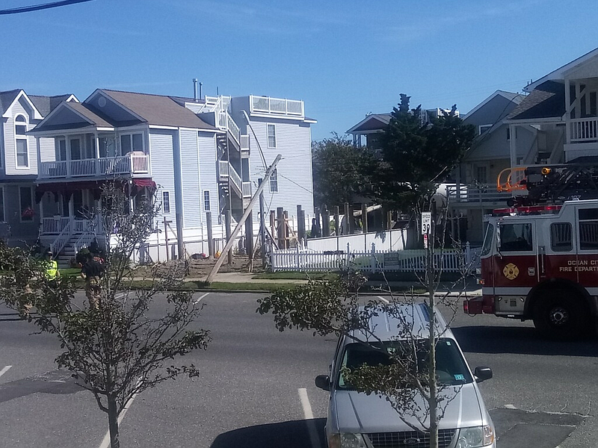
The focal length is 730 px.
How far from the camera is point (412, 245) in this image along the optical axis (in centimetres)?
3866

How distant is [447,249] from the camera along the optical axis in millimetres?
26922

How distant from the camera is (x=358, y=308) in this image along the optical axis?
5824mm

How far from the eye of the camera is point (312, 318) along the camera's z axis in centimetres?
543

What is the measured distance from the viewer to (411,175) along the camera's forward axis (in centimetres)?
3831

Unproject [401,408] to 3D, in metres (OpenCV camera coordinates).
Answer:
(0.74, 1.33, 5.26)

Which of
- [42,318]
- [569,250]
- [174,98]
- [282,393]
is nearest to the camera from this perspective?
[42,318]

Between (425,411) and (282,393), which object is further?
(282,393)

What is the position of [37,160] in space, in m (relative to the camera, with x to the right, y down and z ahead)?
(-15.44, -3.72, 42.94)

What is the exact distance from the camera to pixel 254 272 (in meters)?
29.0

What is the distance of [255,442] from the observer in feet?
26.9

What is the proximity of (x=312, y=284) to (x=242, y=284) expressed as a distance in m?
19.4

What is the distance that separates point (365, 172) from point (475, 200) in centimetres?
893

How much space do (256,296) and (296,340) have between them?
8561 mm

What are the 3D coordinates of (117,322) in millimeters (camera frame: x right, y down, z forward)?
(-1354, 734, 5441)

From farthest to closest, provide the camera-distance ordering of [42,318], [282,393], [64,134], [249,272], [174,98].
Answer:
[174,98]
[64,134]
[249,272]
[282,393]
[42,318]

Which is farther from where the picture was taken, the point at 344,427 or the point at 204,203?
the point at 204,203

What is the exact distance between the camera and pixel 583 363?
11.6 meters

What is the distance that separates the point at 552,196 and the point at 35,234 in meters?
33.8

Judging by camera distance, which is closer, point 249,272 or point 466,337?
point 466,337

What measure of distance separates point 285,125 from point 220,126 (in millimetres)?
6592

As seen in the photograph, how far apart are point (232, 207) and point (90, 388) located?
38.6 meters

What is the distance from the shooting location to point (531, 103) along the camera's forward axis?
2942cm
